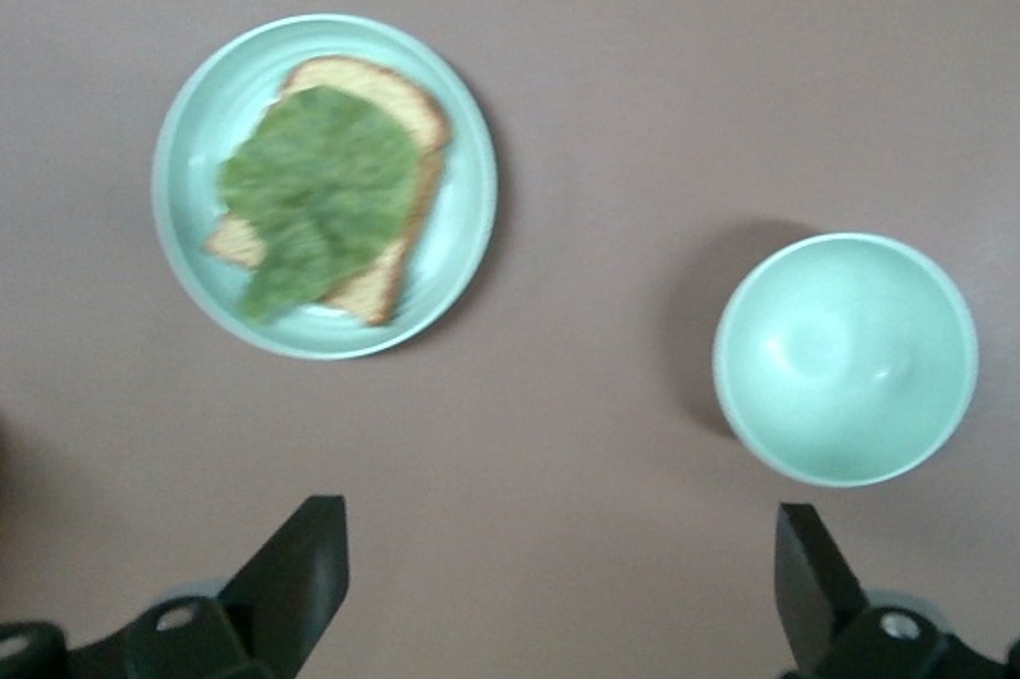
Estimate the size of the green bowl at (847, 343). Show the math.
Physical span ~ 13.8 cm
Opposite edges: (714, 360), (977, 360)
Span in the image = 977 - 714 = 263 px
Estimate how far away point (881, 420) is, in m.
0.413
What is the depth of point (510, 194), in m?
0.442
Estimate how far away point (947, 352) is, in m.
0.395
